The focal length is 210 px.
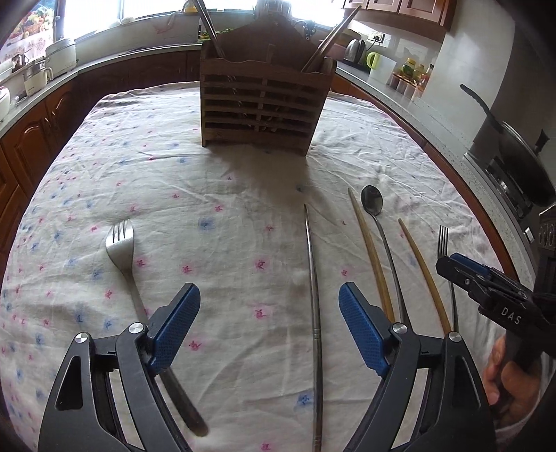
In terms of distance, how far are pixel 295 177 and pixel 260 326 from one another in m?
0.168

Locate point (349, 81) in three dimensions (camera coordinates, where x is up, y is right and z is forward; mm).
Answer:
(620, 346, 707)

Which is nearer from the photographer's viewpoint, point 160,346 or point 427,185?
point 160,346

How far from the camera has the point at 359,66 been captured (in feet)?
3.402

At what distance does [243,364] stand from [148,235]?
0.128 metres

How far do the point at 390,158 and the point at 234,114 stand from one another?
0.941 feet

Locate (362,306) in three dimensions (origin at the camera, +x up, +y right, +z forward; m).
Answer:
(-0.036, 0.043, 0.086)

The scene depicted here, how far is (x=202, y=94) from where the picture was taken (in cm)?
20.0

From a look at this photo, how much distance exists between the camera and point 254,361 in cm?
12.3

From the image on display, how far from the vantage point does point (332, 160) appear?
28.1 cm

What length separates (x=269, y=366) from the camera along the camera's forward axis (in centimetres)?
12.2

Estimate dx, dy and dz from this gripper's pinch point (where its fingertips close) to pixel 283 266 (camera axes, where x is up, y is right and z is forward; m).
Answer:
(0.004, 0.013, 0.040)

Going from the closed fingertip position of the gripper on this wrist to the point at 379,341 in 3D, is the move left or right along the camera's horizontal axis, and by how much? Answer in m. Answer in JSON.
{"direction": "right", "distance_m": 0.042}

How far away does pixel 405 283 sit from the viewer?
17.9 centimetres

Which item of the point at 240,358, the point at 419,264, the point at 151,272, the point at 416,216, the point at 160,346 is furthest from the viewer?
the point at 416,216

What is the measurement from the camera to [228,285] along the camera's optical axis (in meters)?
0.154

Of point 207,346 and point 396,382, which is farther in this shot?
point 207,346

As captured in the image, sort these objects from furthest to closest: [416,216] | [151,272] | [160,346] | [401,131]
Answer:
[401,131] → [416,216] → [151,272] → [160,346]

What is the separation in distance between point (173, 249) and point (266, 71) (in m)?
0.200

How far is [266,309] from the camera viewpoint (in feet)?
0.483

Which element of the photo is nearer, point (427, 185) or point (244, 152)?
point (244, 152)

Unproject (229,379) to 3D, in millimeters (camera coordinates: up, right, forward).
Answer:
(-98, -24, 113)

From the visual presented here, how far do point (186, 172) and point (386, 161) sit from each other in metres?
0.320

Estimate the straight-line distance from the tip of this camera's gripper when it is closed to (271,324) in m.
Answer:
0.035

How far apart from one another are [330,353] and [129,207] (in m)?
0.218

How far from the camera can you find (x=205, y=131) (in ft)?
0.793

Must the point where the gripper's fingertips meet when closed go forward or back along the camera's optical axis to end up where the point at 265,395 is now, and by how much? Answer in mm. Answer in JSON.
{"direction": "back", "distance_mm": 21}
